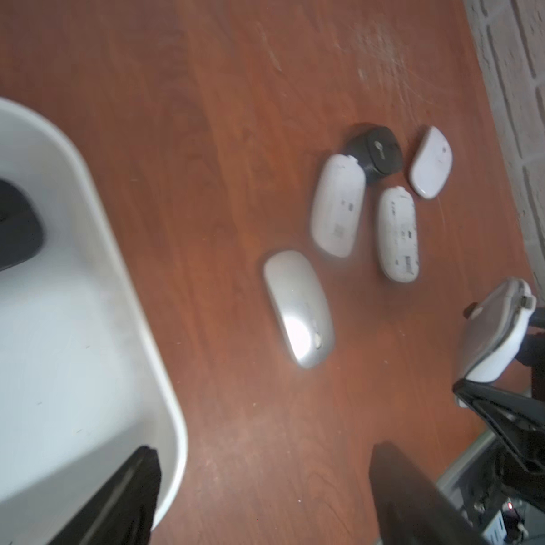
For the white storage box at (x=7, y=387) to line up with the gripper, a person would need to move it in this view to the right.
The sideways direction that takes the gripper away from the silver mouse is left.
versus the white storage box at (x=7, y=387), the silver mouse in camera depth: farther
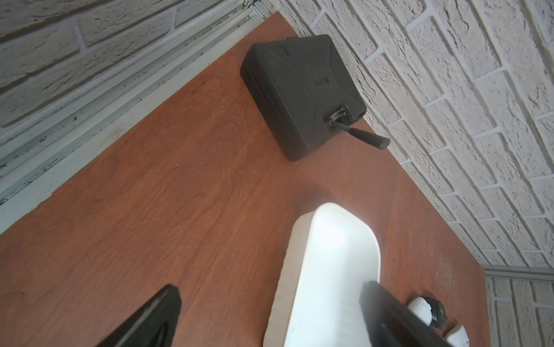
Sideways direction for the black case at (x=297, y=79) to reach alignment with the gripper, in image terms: left.
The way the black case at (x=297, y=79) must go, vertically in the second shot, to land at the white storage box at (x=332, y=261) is down.
